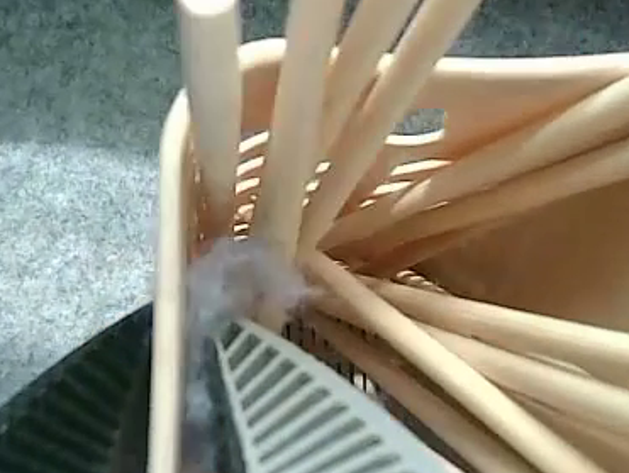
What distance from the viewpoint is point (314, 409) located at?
107 mm

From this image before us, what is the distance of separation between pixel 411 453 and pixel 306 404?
17mm

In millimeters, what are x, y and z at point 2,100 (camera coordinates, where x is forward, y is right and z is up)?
(256, -109, 47)

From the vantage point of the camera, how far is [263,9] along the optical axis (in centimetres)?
27.2

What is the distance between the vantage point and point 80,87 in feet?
0.854

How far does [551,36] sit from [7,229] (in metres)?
0.204

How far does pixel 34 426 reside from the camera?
0.319 ft

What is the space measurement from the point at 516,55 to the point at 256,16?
0.094 m

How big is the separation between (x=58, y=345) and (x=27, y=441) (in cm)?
16.0

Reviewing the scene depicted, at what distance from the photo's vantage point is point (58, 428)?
0.098 m

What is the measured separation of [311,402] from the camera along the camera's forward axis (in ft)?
0.357

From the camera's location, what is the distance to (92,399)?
0.105m

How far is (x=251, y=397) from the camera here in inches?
4.38

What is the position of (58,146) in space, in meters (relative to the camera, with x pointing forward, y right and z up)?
(0.256, -0.089, 0.031)

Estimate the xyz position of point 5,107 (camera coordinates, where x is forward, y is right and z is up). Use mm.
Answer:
(256, -108, 45)

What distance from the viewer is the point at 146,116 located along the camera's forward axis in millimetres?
262
